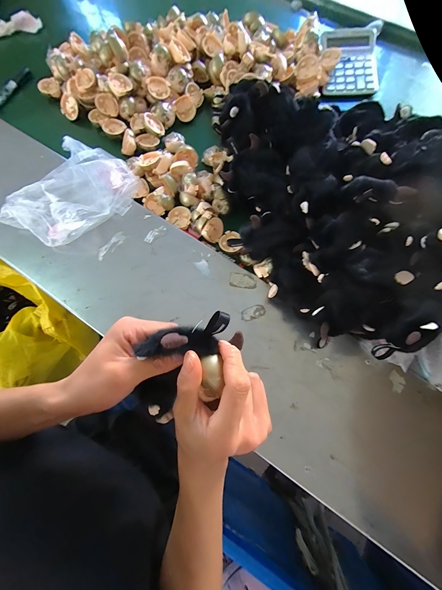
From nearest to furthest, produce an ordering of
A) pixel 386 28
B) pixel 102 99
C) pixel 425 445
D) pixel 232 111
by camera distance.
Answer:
pixel 425 445
pixel 232 111
pixel 102 99
pixel 386 28

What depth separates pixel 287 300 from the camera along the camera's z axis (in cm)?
38.2

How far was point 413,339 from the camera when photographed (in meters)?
0.29

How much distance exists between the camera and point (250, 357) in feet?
1.30

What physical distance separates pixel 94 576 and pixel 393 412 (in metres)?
0.42

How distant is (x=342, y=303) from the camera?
34.8 cm

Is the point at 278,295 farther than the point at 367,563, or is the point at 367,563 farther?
the point at 367,563

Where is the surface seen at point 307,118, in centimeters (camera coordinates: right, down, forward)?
(13.9, -28.2, 38.0)

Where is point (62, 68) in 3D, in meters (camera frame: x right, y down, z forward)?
(-0.377, -0.537, 0.564)

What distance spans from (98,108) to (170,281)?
45.1 cm

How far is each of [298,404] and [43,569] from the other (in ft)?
1.09

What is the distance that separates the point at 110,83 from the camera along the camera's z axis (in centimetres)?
52.8

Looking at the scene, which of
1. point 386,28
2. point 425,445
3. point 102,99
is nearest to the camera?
point 425,445

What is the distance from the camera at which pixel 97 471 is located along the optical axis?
31.6 centimetres

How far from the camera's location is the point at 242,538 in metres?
0.52

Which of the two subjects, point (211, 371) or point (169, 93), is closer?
point (211, 371)

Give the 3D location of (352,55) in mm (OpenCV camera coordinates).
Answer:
(328, -596, 590)

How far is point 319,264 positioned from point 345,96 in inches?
20.50

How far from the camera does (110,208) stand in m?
0.47

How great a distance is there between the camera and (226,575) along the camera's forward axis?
0.54m

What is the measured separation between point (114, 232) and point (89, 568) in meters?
0.46

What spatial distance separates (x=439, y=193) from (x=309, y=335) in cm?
26.7
